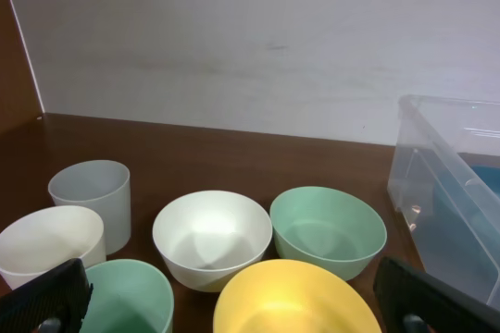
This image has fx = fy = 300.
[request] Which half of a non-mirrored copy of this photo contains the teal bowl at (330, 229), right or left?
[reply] right
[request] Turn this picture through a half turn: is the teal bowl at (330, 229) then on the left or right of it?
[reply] left
